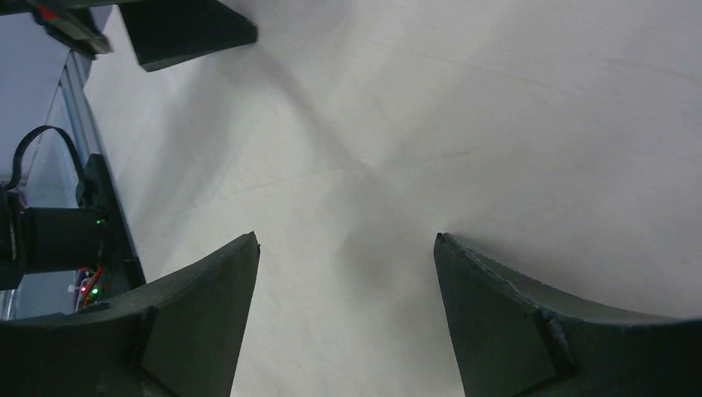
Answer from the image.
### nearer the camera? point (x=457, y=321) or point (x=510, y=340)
point (x=510, y=340)

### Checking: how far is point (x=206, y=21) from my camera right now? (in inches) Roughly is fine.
9 inches

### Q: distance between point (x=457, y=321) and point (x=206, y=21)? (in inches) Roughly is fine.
9 inches

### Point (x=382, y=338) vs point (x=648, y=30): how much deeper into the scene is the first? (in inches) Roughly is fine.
2 inches

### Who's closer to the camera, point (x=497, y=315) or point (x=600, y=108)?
point (x=497, y=315)

